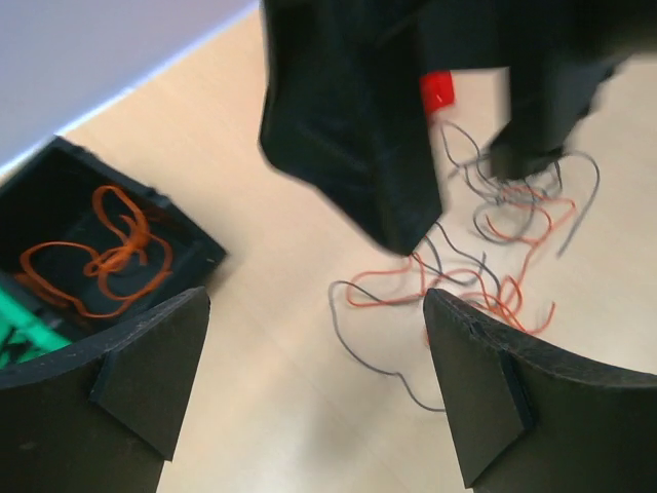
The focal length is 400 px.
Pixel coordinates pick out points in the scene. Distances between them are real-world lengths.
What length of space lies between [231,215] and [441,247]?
0.198 m

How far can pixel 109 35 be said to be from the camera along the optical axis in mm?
432

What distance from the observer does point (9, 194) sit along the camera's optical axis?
0.328 metres

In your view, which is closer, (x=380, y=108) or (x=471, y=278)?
(x=380, y=108)

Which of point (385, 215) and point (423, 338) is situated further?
point (423, 338)

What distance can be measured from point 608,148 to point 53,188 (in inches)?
20.25

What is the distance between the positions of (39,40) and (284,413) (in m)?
0.426

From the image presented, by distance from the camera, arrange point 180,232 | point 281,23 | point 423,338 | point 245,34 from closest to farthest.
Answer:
point 281,23, point 423,338, point 180,232, point 245,34

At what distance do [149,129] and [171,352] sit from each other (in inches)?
15.77

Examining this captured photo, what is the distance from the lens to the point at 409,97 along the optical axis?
79 millimetres

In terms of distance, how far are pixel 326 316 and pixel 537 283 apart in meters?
0.175

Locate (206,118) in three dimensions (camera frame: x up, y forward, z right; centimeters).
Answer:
(14.8, 44.4, -13.8)

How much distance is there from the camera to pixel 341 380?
310 mm

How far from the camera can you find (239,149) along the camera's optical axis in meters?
0.420

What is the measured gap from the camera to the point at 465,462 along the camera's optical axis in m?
0.107

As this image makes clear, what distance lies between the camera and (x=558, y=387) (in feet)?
0.205

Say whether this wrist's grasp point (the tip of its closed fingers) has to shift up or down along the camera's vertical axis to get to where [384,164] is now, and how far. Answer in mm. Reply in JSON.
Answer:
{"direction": "up", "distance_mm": 35}

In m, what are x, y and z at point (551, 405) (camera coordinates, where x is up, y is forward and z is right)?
(-0.025, 0.065, 0.036)

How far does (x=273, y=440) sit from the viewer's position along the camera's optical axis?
29.6 cm

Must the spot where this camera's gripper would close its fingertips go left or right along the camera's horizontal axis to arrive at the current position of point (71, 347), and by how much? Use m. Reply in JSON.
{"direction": "left", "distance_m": 0.053}

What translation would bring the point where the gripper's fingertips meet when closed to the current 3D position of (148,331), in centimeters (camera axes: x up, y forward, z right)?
(-0.4, -4.8, -4.1)

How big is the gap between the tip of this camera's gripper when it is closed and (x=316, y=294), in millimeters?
195

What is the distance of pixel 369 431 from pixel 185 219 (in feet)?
0.695

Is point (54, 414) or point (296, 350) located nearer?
point (54, 414)

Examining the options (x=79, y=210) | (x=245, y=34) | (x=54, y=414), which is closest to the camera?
(x=54, y=414)

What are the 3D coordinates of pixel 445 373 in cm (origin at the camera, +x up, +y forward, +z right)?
(-3.8, 12.5, 3.5)

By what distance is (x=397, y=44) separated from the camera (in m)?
0.073
